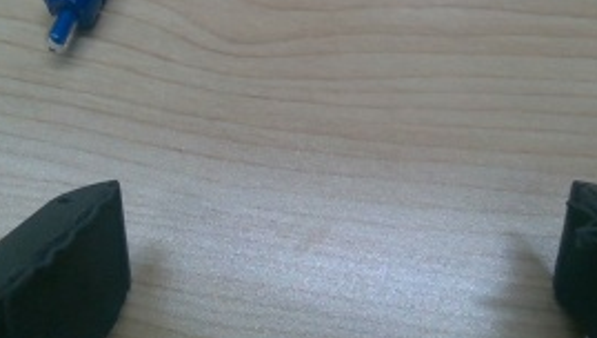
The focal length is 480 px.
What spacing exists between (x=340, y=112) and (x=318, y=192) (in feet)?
0.074

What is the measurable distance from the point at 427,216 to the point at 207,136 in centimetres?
5.5

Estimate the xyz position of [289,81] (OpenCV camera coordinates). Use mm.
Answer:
(-2, -23, 125)

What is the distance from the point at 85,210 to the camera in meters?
0.075

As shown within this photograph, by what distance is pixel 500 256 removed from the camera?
10.4cm

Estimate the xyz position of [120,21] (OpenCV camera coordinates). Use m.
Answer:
(-0.050, -0.041, 0.135)

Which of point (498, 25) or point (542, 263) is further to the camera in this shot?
point (498, 25)

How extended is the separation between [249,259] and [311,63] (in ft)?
0.179

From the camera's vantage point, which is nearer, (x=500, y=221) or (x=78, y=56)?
(x=500, y=221)

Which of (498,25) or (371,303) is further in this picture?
(498,25)

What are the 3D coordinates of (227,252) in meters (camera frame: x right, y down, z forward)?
(-0.015, 0.018, 0.104)

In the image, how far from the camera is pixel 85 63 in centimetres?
12.8

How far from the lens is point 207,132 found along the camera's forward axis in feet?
0.387

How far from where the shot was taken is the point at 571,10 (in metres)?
0.136

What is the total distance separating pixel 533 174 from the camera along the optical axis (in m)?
0.113

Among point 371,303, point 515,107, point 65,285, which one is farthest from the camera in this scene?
point 515,107

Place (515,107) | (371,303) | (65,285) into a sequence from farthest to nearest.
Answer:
(515,107) > (371,303) > (65,285)

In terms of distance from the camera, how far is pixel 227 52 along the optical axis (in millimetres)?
129

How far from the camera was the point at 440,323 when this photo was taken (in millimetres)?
98

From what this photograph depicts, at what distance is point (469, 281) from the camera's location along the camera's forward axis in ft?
0.334

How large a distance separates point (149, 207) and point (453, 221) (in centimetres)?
6.8

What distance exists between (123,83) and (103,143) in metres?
0.018

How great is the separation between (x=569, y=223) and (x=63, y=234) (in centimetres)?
8.1
